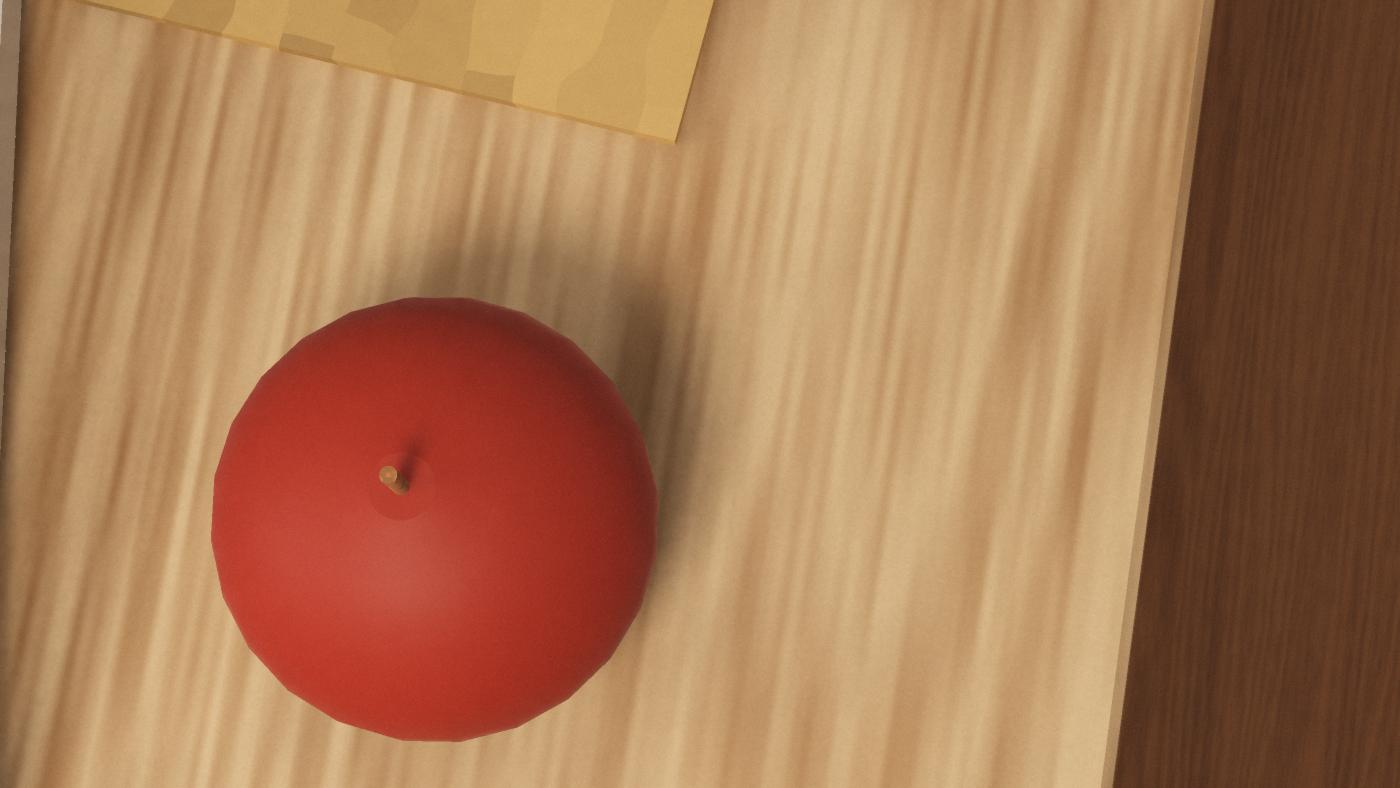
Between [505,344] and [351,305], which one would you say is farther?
[351,305]

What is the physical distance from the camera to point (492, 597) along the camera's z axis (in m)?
0.364

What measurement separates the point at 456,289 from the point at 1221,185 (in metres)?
1.017

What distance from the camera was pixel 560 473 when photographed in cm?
36.8

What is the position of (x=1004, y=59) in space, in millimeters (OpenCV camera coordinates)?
(51, -56, 434)

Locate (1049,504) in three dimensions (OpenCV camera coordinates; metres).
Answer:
(0.057, 0.018, 0.420)

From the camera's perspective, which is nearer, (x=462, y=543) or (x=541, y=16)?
(x=462, y=543)

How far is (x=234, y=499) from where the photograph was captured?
14.75 inches

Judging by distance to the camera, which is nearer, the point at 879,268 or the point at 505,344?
the point at 505,344

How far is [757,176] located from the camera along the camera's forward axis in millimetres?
433

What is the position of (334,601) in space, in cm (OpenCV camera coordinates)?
(-5.2, 2.9, 36.5)

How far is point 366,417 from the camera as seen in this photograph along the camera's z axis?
1.202 feet

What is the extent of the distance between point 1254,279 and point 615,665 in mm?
1017

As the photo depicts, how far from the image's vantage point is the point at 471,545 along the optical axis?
362mm

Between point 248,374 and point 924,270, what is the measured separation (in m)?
0.114

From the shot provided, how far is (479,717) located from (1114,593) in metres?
0.107

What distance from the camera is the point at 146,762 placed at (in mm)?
420

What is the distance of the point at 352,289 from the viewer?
433mm

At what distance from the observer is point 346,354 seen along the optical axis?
374 millimetres

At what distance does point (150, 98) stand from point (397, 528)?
0.118m

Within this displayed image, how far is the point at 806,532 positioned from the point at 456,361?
0.077m
